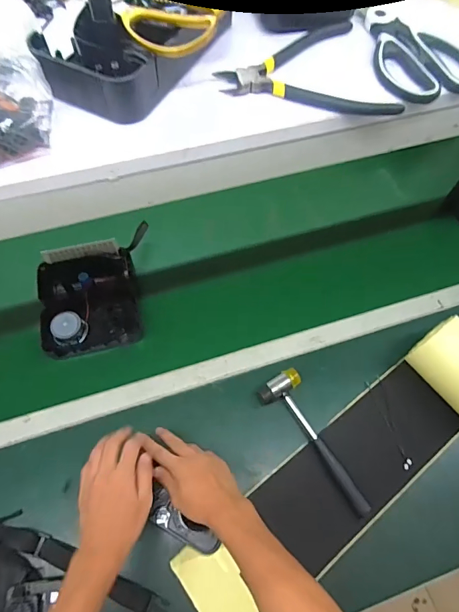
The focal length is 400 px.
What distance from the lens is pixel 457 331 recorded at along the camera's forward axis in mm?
689

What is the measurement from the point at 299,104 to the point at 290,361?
0.501 meters

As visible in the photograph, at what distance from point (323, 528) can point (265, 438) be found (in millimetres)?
159

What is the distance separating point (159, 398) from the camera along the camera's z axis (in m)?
0.708

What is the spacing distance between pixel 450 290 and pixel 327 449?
44.3 centimetres

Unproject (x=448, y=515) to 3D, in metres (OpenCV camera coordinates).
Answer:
(0.347, 0.332, 0.627)

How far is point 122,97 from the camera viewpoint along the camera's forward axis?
29.2 centimetres

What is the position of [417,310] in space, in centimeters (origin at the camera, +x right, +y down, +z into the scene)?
(37.4, 0.9, 78.6)

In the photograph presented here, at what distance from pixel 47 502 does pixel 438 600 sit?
1205mm

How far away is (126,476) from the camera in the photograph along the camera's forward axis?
1.621 ft

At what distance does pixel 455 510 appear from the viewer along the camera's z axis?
2.069 feet

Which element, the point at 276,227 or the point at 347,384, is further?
the point at 276,227

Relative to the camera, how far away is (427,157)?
1.195m

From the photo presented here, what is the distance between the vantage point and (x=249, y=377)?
29.06 inches

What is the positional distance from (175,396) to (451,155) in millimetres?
1074

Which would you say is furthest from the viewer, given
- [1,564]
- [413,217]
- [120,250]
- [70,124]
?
[413,217]

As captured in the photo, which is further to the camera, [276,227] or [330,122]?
[276,227]

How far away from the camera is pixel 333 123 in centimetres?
32.8

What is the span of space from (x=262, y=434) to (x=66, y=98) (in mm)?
568

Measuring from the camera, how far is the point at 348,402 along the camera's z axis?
0.708m

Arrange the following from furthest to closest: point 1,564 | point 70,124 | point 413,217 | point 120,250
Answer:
point 413,217 > point 120,250 > point 1,564 > point 70,124

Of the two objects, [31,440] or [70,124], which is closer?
[70,124]

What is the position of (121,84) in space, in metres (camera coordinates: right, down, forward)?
(-0.078, -0.160, 0.286)
